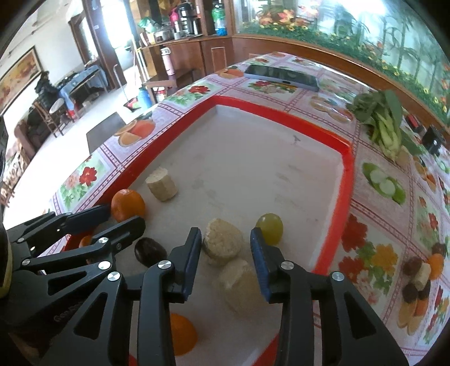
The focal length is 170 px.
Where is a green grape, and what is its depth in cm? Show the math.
Location: (269, 228)
Endpoints: (262, 214), (280, 241)
Size in pixels = sqrt((280 - 262)^2 + (241 - 214)^2) = 32 px
Physical size ≈ 2.5 cm
Distance from the camera = focal length * physical size / size in pixels = 170 * 2.5 / 32 = 13.3 cm
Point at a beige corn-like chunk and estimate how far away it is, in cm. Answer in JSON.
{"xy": [223, 245], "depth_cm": 10.2}
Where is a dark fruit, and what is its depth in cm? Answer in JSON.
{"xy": [149, 251], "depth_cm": 12.1}
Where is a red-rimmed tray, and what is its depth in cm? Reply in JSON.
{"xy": [347, 180], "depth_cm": 13.5}
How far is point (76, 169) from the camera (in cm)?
20.4
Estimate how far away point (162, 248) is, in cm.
12.9
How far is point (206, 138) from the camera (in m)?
0.212
